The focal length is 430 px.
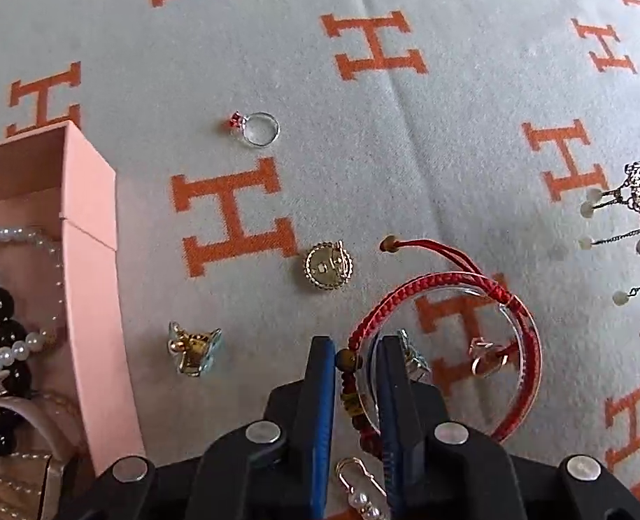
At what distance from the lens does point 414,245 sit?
177 mm

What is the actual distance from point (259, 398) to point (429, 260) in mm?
90

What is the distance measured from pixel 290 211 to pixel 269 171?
20mm

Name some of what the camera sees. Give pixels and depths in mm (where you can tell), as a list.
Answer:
- red stone (237, 121): 176 mm
- pearl pin (375, 500): 156 mm
- small gold-and-blue charm (192, 348): 150 mm
- red bracelets (448, 322)
- pink box (0, 189): 149 mm
- gold coin pendant (327, 267): 171 mm

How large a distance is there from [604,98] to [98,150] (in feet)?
0.930

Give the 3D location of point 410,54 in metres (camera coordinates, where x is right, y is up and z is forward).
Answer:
(0.045, 0.105, 0.199)

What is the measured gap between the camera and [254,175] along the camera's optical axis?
0.178 m

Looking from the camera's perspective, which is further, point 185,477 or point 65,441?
point 65,441

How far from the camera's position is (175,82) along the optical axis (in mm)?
183

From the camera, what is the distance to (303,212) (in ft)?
0.582

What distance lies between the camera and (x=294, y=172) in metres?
0.180

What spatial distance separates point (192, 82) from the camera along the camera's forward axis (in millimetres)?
184

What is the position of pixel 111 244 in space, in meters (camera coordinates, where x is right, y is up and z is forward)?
(-0.085, 0.006, 0.161)

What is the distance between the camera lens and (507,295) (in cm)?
12.6

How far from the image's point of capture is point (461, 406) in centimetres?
16.8

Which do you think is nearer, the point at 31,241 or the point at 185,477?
the point at 185,477

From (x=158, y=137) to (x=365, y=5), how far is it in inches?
5.08

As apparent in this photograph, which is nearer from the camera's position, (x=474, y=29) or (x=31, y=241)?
(x=31, y=241)
